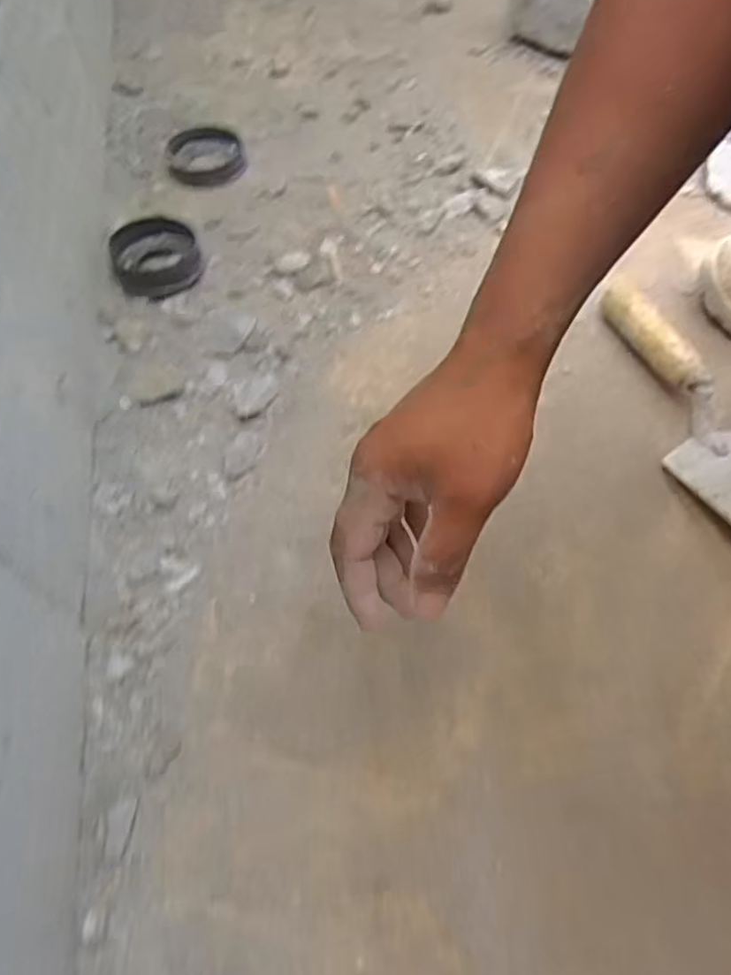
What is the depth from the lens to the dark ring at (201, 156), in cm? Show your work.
Opposite edges: (165, 156), (246, 156)
Real size parallel to the image plane ≈ 8.8 cm
Size in pixels = 246 − 165 = 81 px
Focal length ≈ 660 px
Depth = focal length × real size ÷ size in pixels = 660 × 8.8 ÷ 81 = 71.7 cm
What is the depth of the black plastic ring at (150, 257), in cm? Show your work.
Opposite edges: (109, 257), (203, 257)
Real size parallel to the image plane ≈ 8.9 cm
Size in pixels = 203 − 109 = 94 px
Depth = focal length × real size ÷ size in pixels = 660 × 8.9 ÷ 94 = 62.5 cm
